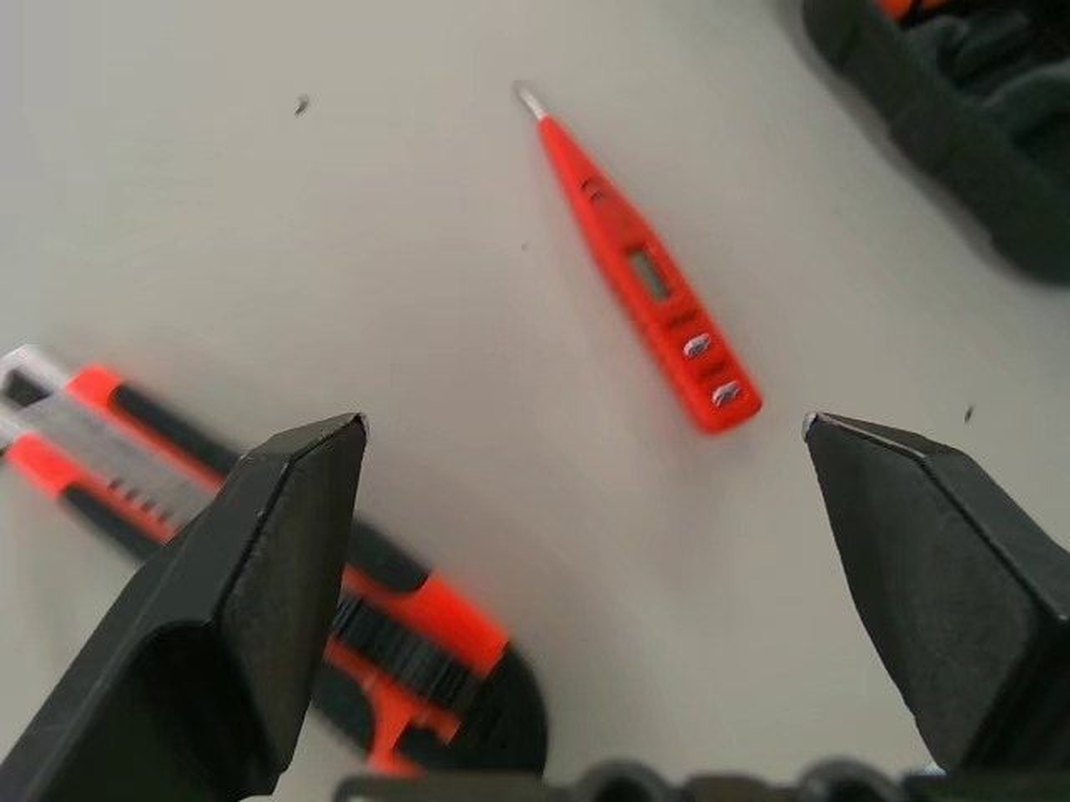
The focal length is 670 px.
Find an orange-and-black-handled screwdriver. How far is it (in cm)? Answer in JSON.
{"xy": [711, 383], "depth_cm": 16.0}
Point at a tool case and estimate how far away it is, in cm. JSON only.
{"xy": [967, 76], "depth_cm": 18.8}
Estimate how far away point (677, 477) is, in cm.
16.4
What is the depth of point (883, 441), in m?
0.08
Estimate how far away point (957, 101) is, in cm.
17.3
